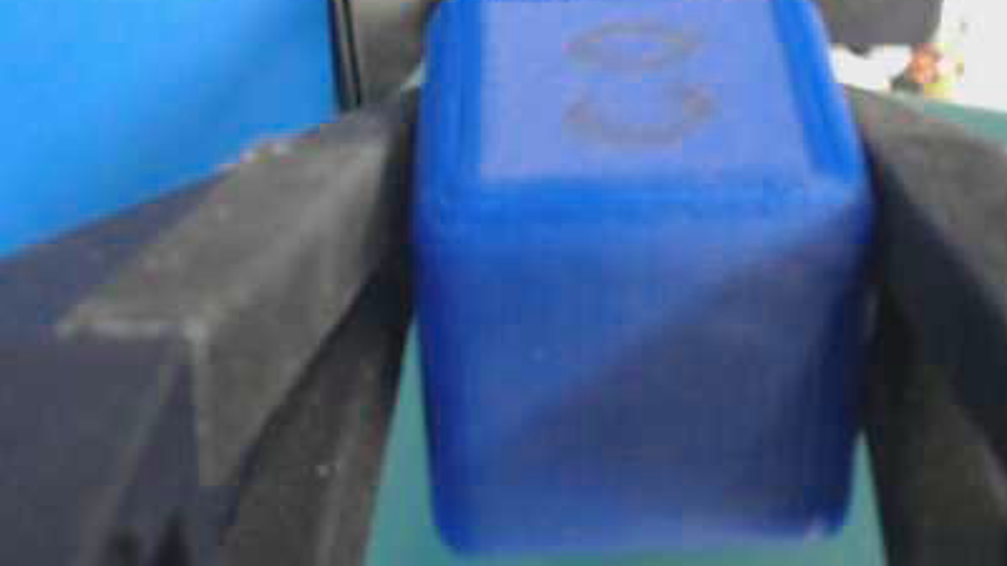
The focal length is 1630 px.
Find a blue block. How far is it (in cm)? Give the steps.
Location: (645, 194)
Endpoints: (419, 272), (865, 260)
Size in the image = √((865 - 419)² + (272 - 260)²) = 446 px
True size ≈ 3.4 cm
Distance from the camera = focal length × true size / size in the image = 1630 × 3.4 / 446 = 12.4 cm
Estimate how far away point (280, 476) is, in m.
0.122
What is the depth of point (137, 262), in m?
0.102
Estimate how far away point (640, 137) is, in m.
0.129
